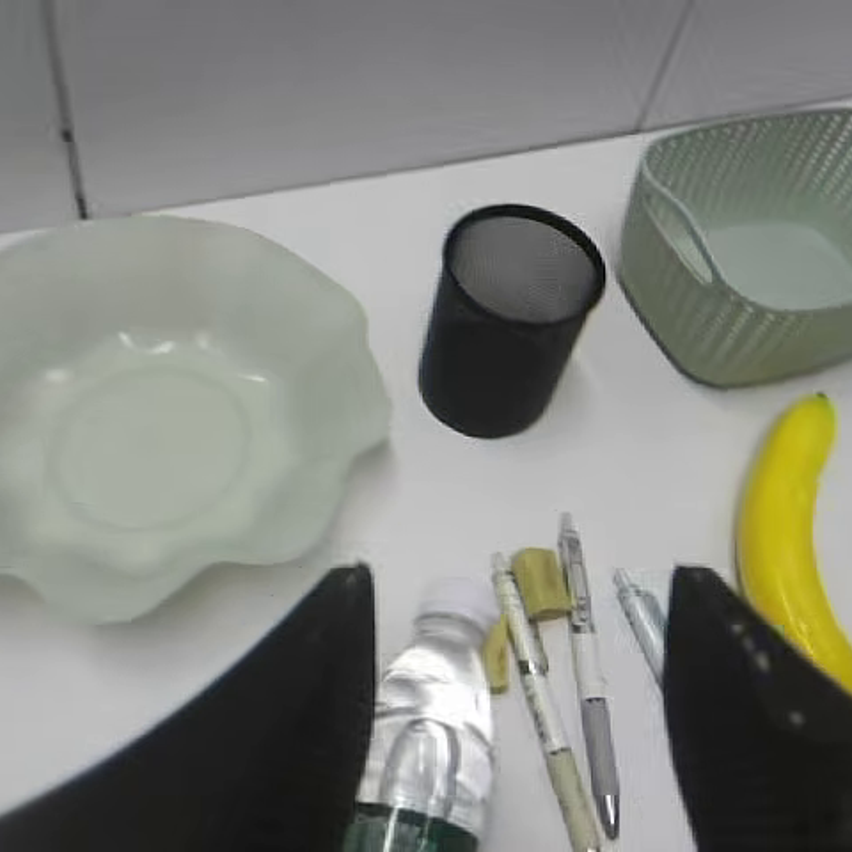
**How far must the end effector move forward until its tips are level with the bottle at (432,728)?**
163 millimeters

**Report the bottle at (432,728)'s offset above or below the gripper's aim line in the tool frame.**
down 160 millimeters

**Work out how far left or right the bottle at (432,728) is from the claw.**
left 30 millimeters

